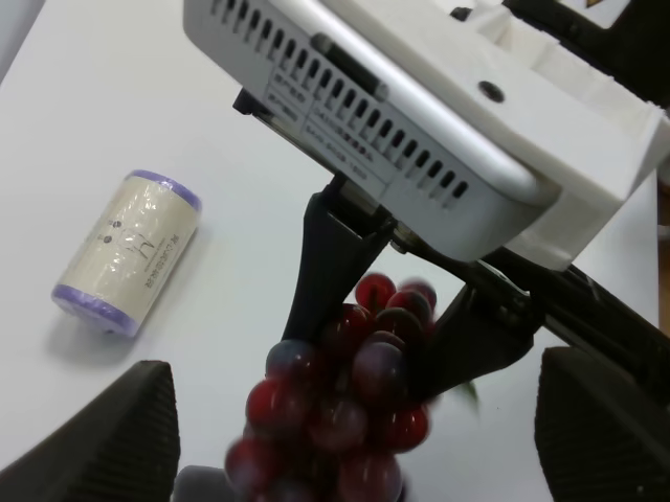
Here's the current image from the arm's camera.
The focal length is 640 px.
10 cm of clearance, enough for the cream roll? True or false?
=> true
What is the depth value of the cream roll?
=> It's about 46.2 cm away.
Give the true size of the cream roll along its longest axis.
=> 11.7 cm, roughly.
